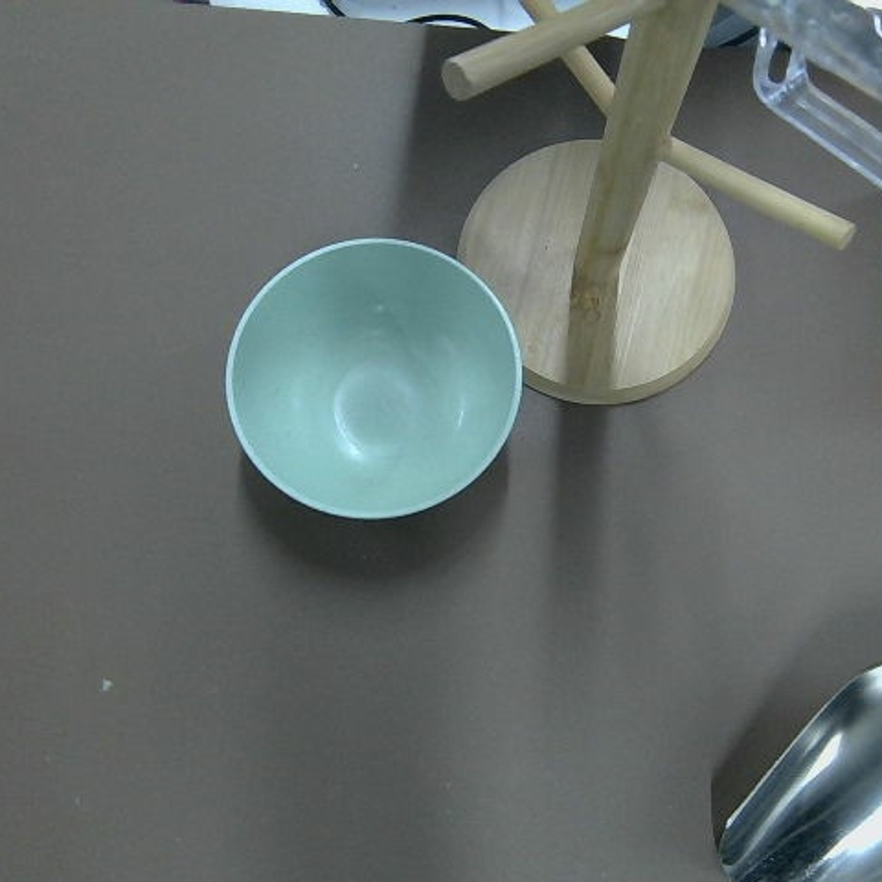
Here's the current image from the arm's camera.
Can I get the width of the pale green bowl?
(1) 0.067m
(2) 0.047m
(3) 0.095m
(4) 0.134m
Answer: (4)
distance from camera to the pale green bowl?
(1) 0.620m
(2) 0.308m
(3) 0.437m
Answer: (3)
